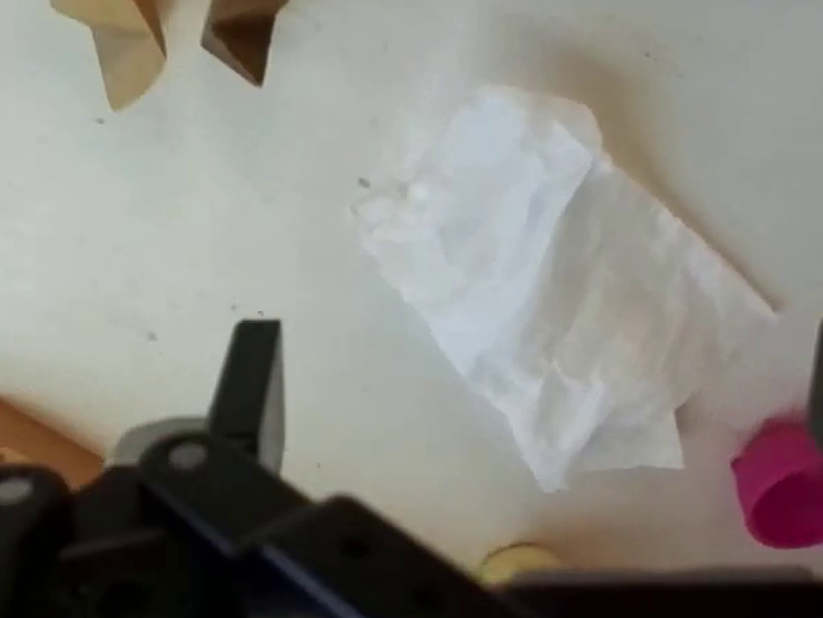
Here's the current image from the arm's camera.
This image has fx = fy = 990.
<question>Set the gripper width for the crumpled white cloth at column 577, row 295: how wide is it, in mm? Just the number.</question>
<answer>99</answer>
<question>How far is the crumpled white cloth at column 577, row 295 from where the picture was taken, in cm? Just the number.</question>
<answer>36.8</answer>
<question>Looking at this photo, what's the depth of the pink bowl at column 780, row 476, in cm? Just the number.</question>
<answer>42.0</answer>
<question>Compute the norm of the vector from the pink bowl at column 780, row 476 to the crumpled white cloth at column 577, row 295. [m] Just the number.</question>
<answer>0.136</answer>
